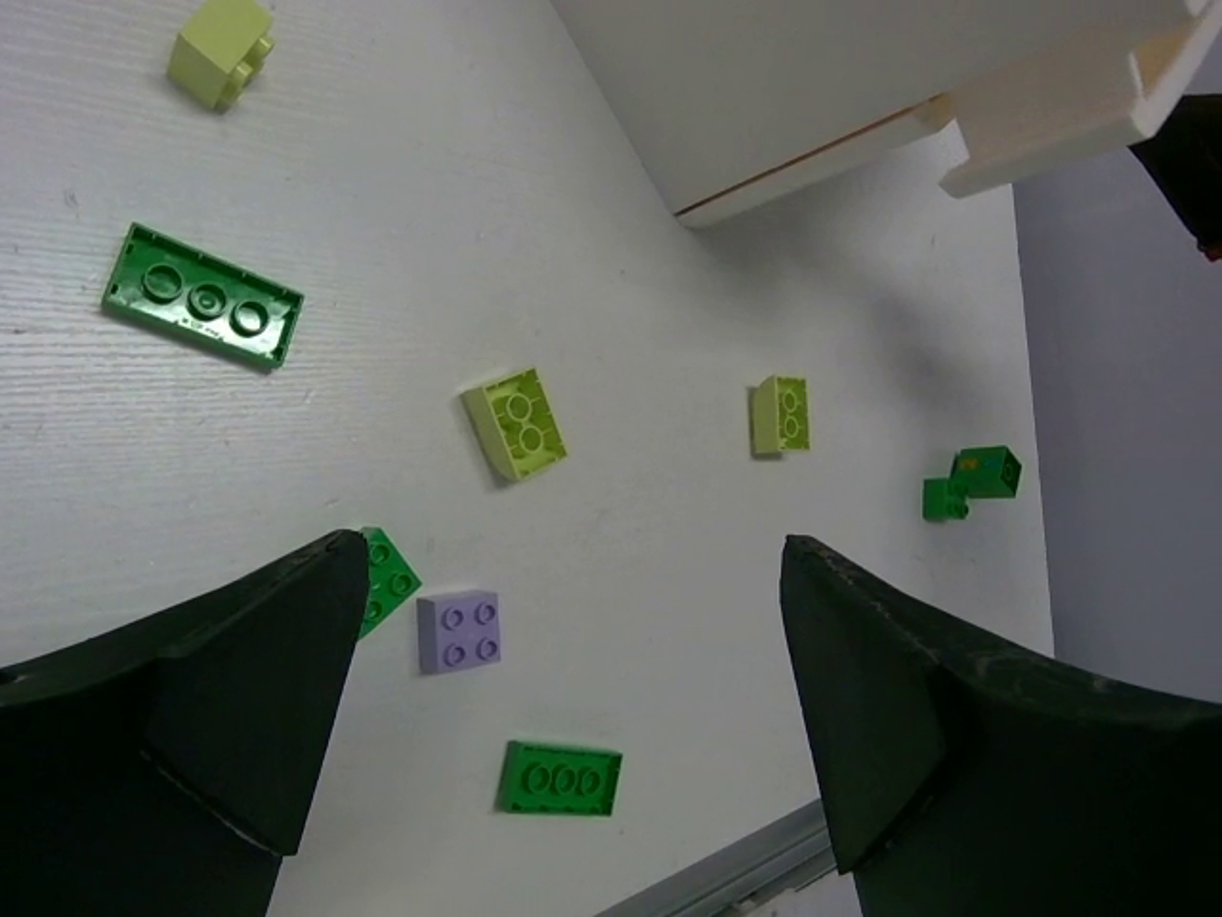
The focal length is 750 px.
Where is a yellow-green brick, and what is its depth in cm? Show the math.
Pixel: (512, 423)
Edges: (497, 381), (534, 472)
Size in pixels = √((534 - 497)² + (472 - 381)²) = 98 px
Real size ≈ 4.6 cm
Distance from the camera = focal length × real size / size in pixels = 750 × 4.6 / 98 = 35.2 cm
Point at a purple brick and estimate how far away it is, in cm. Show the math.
Pixel: (461, 633)
Edges: (416, 635), (498, 630)
Size in pixels = √((498 - 416)² + (635 - 630)²) = 82 px
Real size ≈ 3.6 cm
Distance from the camera = focal length × real size / size in pixels = 750 × 3.6 / 82 = 32.9 cm
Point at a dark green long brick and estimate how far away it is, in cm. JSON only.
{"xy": [203, 295], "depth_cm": 28.5}
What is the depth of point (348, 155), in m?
0.330
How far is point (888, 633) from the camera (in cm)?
9.4
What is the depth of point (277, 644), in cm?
10.9
